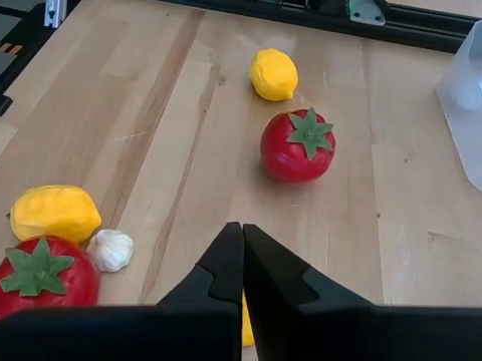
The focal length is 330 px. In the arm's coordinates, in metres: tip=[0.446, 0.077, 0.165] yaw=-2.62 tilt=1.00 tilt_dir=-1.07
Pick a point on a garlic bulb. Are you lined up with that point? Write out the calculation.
Garlic bulb: pixel (111, 242)
Going straight down, the gripper lands at: (218, 338)
Gap right in the picture ≈ -0.085 m
Gap up in the picture ≈ 0.065 m
Picture right, in the arm's axes = (cos(yaw), sin(yaw)) = (cos(-2.62), sin(-2.62)) = (-0.867, -0.498)
Picture up, in the arm's axes = (-sin(yaw), cos(yaw)) = (0.498, -0.867)
Move = gap right × picture right + gap up × picture up = -0.085 × (-0.867, -0.498) + 0.065 × (0.498, -0.867) = (0.106, -0.014) m
Goal = tip + move = (0.446, 0.077) + (0.106, -0.014) = (0.552, 0.063) m
Length of the move = √(0.106² + (-0.014)²) = 0.107 m
Lined up (within 0.02 m)? 0.107 ≥ 0.02, so no
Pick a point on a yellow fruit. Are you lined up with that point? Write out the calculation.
Yellow fruit: pixel (53, 211)
Going straight down, the gripper lands at: (218, 338)
Gap right in the picture ≈ -0.128 m
Gap up in the picture ≈ 0.079 m
Picture right, in the arm's axes = (cos(yaw), sin(yaw)) = (cos(-2.62), sin(-2.62)) = (-0.867, -0.498)
Picture up, in the arm's axes = (-sin(yaw), cos(yaw)) = (0.498, -0.867)
Move = gap right × picture right + gap up × picture up = -0.128 × (-0.867, -0.498) + 0.079 × (0.498, -0.867) = (0.150, -0.005) m
Goal = tip + move = (0.446, 0.077) + (0.150, -0.005) = (0.596, 0.072) m
Length of the move = √(0.150² + (-0.005)²) = 0.150 m
Lined up (within 0.02 m)? 0.150 ≥ 0.02, so no
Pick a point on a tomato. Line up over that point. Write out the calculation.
Tomato: pixel (298, 139)
Going straight down, the gripper lands at: (218, 338)
Gap right in the picture ≈ 0.067 m
Gap up in the picture ≈ 0.145 m
Picture right, in the arm's axes = (cos(yaw), sin(yaw)) = (cos(-2.62), sin(-2.62)) = (-0.867, -0.498)
Picture up, in the arm's axes = (-sin(yaw), cos(yaw)) = (0.498, -0.867)
Move = gap right × picture right + gap up × picture up = 0.067 × (-0.867, -0.498) + 0.145 × (0.498, -0.867) = (0.014, -0.159) m
Goal = tip + move = (0.446, 0.077) + (0.014, -0.159) = (0.460, -0.082) m
Length of the move = √(0.014² + (-0.159)²) = 0.160 m
Lined up before moving (within 0.02 m)? 0.160 ≥ 0.02, so no
